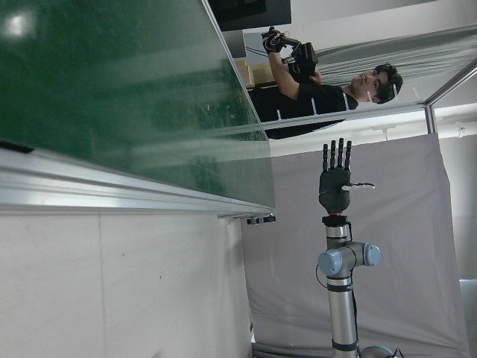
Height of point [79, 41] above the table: 0.0 cm
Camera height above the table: 9.2 cm
